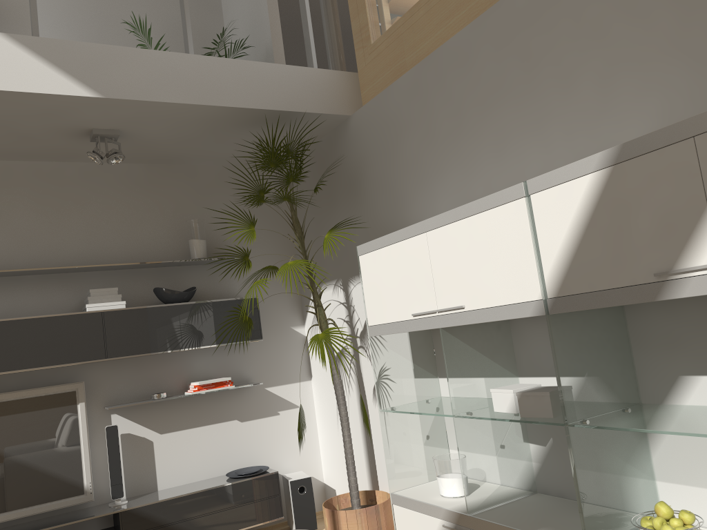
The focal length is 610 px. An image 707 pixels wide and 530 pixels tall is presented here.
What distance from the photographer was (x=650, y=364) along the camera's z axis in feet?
7.29

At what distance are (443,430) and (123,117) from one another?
2501mm

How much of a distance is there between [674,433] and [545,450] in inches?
39.9

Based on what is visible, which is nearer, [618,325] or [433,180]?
[618,325]

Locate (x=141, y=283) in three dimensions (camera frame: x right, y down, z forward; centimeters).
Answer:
(-146, 13, 421)

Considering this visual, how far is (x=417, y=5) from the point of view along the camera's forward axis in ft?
11.3

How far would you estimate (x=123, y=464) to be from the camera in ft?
13.0

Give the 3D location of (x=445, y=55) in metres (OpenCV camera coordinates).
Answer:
(0.47, -1.06, 3.10)

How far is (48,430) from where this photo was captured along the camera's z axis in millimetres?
3715

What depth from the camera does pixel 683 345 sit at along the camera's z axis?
2110mm

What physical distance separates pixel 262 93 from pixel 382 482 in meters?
2.53

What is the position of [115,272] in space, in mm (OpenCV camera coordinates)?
(-1607, 49, 4137)

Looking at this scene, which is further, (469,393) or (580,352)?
(469,393)

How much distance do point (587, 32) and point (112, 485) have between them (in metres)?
3.60

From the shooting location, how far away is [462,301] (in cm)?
249

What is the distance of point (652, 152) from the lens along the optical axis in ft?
5.70

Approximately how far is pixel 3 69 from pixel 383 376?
242cm

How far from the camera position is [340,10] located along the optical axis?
7.79 meters

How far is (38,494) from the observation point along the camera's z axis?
11.9 ft

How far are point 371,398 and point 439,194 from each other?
146 cm

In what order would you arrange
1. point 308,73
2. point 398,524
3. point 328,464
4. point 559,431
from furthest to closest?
point 328,464, point 308,73, point 398,524, point 559,431

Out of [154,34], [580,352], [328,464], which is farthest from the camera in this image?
[154,34]
